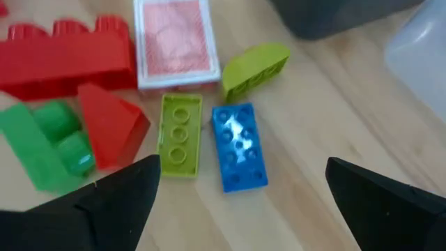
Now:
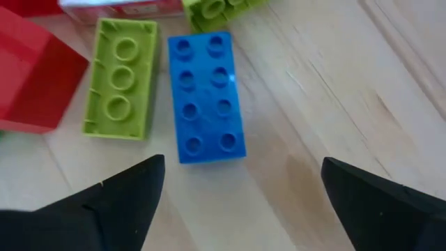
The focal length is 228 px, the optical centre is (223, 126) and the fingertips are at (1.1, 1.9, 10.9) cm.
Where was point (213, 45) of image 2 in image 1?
[243, 112]
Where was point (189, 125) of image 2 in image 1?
[230, 166]
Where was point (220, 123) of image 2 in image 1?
[251, 164]
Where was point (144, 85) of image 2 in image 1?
[195, 139]
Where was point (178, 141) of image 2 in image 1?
[223, 177]
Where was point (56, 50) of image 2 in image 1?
[141, 118]
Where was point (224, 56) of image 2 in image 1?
[250, 120]
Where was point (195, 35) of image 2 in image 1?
[231, 107]
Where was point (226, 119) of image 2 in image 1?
[254, 161]
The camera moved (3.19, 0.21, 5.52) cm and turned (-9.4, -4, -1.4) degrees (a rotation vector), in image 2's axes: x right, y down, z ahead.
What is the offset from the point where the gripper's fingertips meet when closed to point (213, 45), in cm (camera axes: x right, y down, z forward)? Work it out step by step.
In image 1: (243, 112)
Lens distortion: small
Corrected for the turn = (243, 112) rotated by (9.4, 4, 1.4) degrees = (261, 74)
Disparity in x = 261 - 213 = 48 px
Pixels from centre = 261 - 223 = 38 px
Depth = (focal length × move right - pixels from centre × move ahead) / disparity = (228 × 3.19 - 38 × 5.52) / 48 = (727.32 - 209.76) / 48 = 517.56 / 48 = 10.8 cm
Right of the camera = (x - centre x) × depth / focal length = (213 - 223) × 10.8 / 228 = -0.5 cm
Down from the camera = (y - centre y) × depth / focal length = (45 - 126) × 10.8 / 228 = -3.8 cm
Offset = (right, down, depth) - fingertips = (-0.5, -3.8, 10.8) - (1.1, 1.9, 10.9) = (-1.6, -5.7, -0.1) cm
Between the fingers? no
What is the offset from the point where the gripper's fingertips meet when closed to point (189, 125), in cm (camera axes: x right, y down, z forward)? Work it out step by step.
In image 1: (230, 166)
Lens distortion: small
Corrected for the turn = (230, 166) rotated by (9.4, 4, 1.4) degrees = (245, 129)
Disparity in x = 245 - 189 = 56 px
Pixels from centre = 245 - 223 = 22 px
Depth = (focal length × move right - pixels from centre × move ahead) / disparity = (228 × 3.19 - 22 × 5.52) / 56 = (727.32 - 121.44) / 56 = 605.88 / 56 = 10.8 cm
Right of the camera = (x - centre x) × depth / focal length = (189 - 223) × 10.8 / 228 = -1.6 cm
Down from the camera = (y - centre y) × depth / focal length = (125 - 126) × 10.8 / 228 = 0.0 cm
Offset = (right, down, depth) - fingertips = (-1.6, 0.0, 10.8) - (1.1, 1.9, 10.9) = (-2.7, -1.9, -0.1) cm
Between the fingers? no
